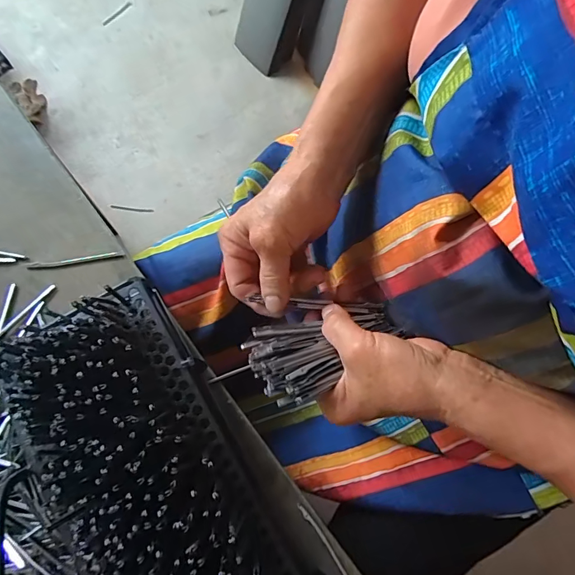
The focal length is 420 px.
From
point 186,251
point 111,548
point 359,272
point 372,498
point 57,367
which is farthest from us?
point 186,251

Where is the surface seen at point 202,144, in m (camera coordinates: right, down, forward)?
(-0.221, -0.370, 1.097)

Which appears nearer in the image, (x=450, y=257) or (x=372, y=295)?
(x=450, y=257)

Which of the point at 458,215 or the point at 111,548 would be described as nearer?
the point at 458,215

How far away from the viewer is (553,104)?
16.5 cm

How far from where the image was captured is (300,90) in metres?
1.134

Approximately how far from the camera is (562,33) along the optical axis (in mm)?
160

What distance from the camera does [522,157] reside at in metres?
0.177

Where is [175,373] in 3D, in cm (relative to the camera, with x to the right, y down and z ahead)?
(-9.6, 7.4, 36.1)

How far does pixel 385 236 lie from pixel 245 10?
102.6 cm

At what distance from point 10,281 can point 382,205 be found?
39.8cm

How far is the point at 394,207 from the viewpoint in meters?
0.304

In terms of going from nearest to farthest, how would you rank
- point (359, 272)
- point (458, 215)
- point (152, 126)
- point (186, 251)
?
point (458, 215) < point (359, 272) < point (186, 251) < point (152, 126)

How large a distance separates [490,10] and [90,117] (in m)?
1.153

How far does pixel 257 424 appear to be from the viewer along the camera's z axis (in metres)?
0.586

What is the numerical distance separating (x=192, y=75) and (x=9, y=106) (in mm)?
732

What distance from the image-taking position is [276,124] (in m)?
1.120

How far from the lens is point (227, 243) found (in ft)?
1.082

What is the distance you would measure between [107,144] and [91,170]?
0.091m

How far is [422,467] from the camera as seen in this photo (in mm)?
420

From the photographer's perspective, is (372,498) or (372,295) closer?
(372,295)

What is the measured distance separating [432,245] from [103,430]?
10.31 inches

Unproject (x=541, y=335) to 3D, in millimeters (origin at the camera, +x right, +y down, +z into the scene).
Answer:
(151, 28, 253)
